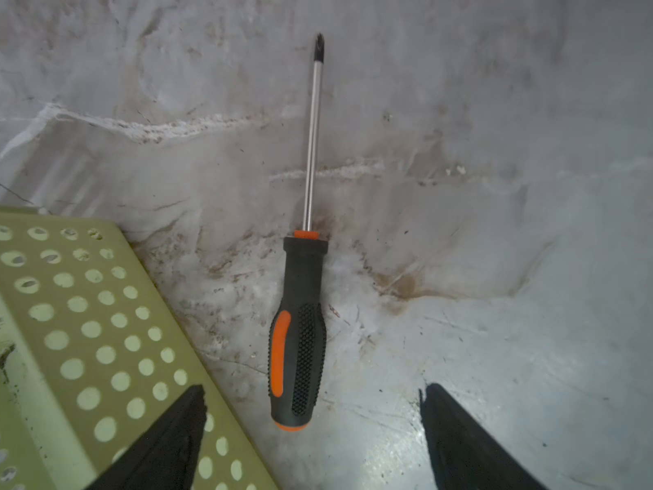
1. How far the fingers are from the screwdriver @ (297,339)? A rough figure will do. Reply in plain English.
The distance from the fingertips to the screwdriver @ (297,339) is 5 centimeters.
